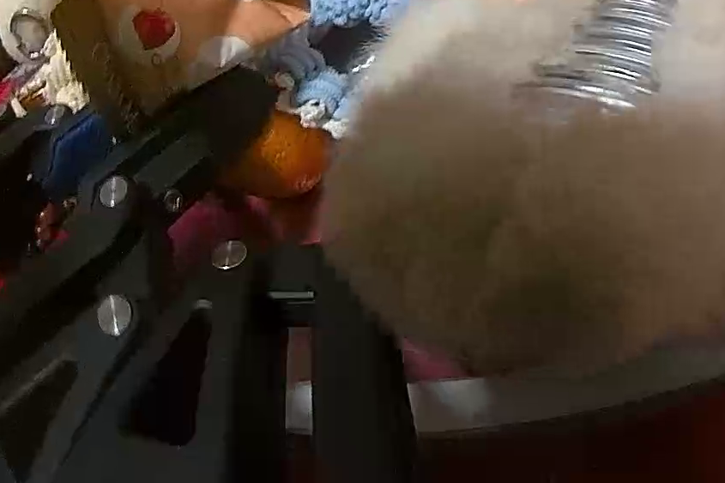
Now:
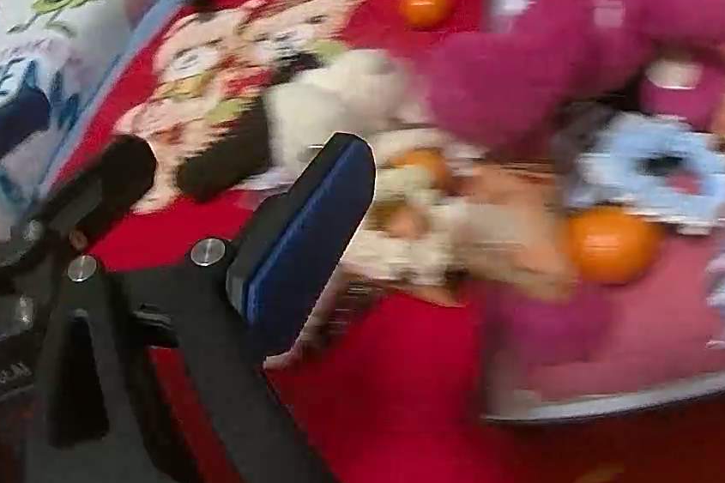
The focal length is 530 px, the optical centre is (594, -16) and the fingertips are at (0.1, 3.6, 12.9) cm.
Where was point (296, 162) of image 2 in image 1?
[5, 33]
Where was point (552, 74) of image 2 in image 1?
out of view
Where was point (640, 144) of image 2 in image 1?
[330, 3]
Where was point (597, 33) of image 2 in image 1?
out of view
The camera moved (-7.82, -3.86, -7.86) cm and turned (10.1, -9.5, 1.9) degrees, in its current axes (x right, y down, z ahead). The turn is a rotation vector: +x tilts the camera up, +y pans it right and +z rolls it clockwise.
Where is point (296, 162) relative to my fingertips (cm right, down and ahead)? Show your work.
Same point in image 1: (5, 33)
Lens distortion: too large to triangulate
Depth ≈ 23.0 cm
Right of the camera ≈ -15.3 cm
Down from the camera ≈ 9.2 cm
From the fingertips = (right, down, depth) − fingertips = (-15.3, 9.2, 23.0) − (0.1, 3.6, 12.9) = (-15.4, 5.6, 10.1) cm
Between the fingers? no
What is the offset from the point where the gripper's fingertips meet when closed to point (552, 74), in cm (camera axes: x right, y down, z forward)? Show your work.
Same point in image 1: out of view, so can't triangulate
Depth ≈ 20.5 cm
Right of the camera = (x − centre x) × depth / focal length = (552 − 594) × 20.5 / 530 = -1.6 cm
Down from the camera = (y − centre y) × depth / focal length = (74 − (-16)) × 20.5 / 530 = 3.5 cm
From the fingertips = (right, down, depth) − fingertips = (-1.6, 3.5, 20.5) − (0.1, 3.6, 12.9) = (-1.7, -0.1, 7.6) cm
Between the fingers? no
